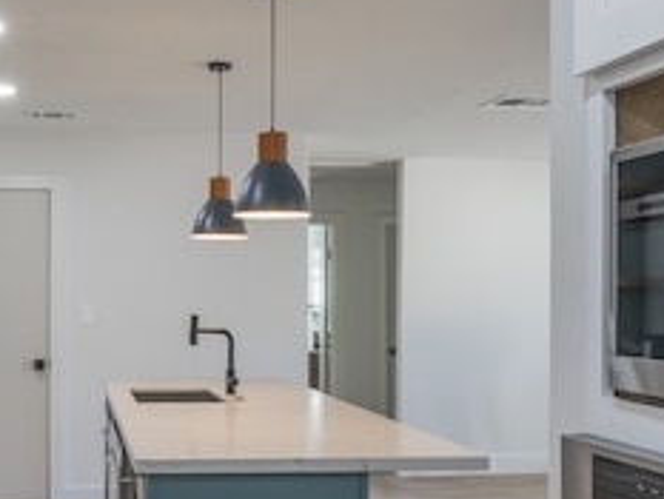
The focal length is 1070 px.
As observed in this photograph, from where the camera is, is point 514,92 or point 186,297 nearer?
point 514,92

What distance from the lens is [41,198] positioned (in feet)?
21.7

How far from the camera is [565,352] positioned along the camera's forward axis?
141cm

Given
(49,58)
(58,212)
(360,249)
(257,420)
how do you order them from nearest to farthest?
(257,420), (49,58), (58,212), (360,249)

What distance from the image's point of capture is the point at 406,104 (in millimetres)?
5878

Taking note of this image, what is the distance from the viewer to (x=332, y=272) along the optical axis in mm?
9283

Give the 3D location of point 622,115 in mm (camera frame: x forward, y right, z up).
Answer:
(1323, 347, 158)

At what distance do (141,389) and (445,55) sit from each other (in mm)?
2088

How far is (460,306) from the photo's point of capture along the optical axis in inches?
313

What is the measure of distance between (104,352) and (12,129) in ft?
4.83

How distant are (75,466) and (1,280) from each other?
124 centimetres

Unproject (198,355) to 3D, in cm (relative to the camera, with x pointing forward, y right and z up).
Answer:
(670, -85, -67)

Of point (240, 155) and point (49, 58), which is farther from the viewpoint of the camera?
point (240, 155)

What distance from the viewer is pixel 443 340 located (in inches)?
311

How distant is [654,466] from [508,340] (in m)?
6.97

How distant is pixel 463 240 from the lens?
798cm

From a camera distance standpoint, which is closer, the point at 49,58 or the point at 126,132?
the point at 49,58

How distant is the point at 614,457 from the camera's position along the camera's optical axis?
1.20 metres

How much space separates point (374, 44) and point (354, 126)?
81.0 inches

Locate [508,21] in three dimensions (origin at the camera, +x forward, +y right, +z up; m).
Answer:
(4.22, 0.67, 0.86)

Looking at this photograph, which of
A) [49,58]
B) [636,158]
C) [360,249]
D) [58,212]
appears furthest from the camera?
[360,249]

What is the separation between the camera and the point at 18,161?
658 centimetres

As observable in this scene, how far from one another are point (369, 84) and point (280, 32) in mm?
1105
